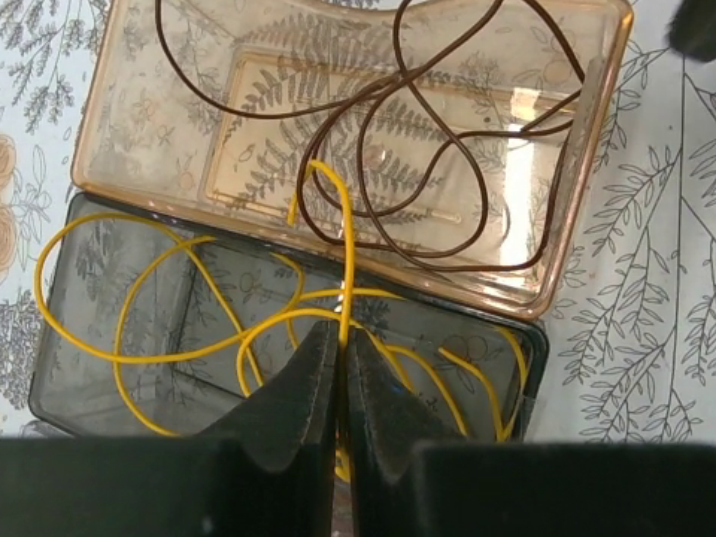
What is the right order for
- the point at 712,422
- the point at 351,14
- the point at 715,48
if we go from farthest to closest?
the point at 351,14 > the point at 712,422 > the point at 715,48

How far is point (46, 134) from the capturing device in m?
0.291

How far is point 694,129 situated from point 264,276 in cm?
16.3

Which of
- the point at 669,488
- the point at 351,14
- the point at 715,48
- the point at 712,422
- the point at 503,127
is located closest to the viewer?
the point at 669,488

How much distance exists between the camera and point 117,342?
212 millimetres

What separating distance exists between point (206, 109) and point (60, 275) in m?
0.099

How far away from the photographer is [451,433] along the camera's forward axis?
8.0 cm

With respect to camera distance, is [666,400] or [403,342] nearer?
[666,400]

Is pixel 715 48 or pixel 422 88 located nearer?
pixel 715 48

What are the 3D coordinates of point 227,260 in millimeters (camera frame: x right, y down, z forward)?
(-55, -3, 246)

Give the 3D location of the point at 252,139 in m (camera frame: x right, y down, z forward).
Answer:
(-0.044, -0.054, 0.246)

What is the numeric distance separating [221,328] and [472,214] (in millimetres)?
115

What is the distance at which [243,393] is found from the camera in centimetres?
24.0

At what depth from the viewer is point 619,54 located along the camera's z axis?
13.7cm

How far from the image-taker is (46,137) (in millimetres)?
291

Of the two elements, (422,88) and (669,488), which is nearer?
(669,488)

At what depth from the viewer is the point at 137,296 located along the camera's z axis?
0.238 m

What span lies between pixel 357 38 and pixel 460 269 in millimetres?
103

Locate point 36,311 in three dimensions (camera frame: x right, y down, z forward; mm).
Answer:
(-162, 21, 289)

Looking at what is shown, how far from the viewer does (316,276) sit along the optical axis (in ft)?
0.757

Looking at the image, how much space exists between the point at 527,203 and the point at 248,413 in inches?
5.83

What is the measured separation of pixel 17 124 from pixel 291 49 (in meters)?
0.161

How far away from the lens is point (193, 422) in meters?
0.250
